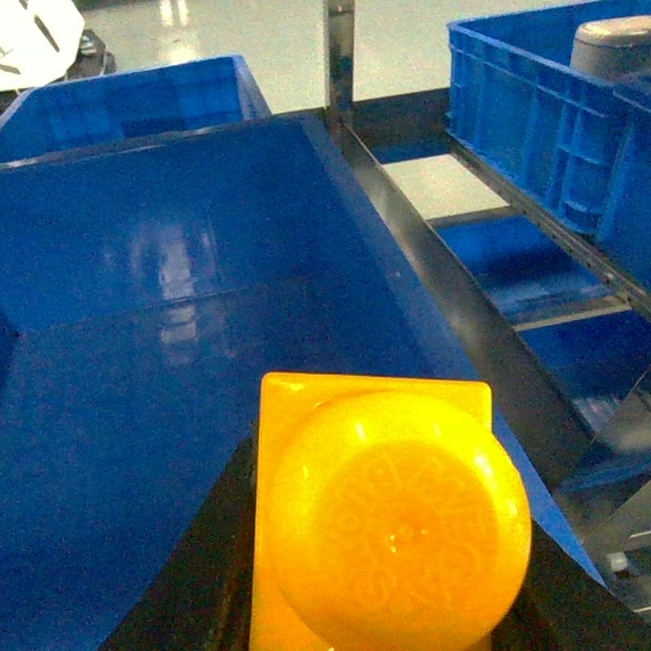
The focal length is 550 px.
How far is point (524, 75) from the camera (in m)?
0.652
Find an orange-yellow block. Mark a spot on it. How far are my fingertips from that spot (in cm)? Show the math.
Where the fingertips would meet: pixel (340, 461), depth ≈ 10.0 cm
Orange-yellow block: pixel (391, 522), depth ≈ 6.1 cm
Ahead = object depth − fingertip depth = 6.1 − 10.0 = -3.9 cm
Right of the fingertips ≈ 0.2 cm
Down from the fingertips ≈ -0.2 cm
Straight-line distance = √(ahead² + right² + down²) = √((-3.9)² + 0.2² + (-0.2)²) = 3.9 cm
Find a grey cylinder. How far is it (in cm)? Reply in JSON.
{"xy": [634, 41], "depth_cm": 68.6}
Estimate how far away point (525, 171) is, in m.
0.694
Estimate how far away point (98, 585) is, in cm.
36.4
